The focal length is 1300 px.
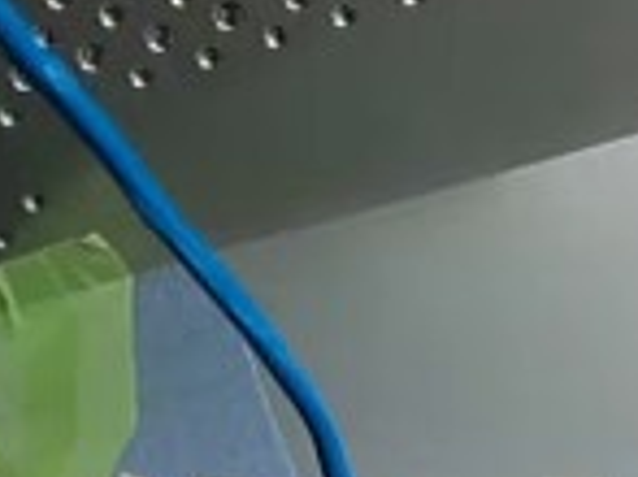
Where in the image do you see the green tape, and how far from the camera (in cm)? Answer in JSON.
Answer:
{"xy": [28, 383], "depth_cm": 44.1}

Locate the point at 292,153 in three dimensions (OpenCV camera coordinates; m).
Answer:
(-0.008, -0.025, 0.400)

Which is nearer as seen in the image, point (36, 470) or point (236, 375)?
point (36, 470)

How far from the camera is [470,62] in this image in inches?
15.05

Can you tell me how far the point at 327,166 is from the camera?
40.4 cm

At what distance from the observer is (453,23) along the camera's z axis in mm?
374

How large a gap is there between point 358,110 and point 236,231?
0.058 metres

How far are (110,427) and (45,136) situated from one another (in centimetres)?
9.2

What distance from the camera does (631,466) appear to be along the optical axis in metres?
0.722

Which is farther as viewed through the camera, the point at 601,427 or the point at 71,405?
the point at 601,427

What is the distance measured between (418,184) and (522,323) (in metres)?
0.325

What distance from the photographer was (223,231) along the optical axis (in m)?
0.417

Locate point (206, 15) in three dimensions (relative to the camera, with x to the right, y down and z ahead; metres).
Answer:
(-0.031, -0.061, 0.369)

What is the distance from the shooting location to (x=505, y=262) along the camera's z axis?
0.722 meters

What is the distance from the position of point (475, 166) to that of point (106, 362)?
0.439 feet

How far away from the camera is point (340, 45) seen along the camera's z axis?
37.7cm

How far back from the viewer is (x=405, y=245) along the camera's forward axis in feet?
2.422
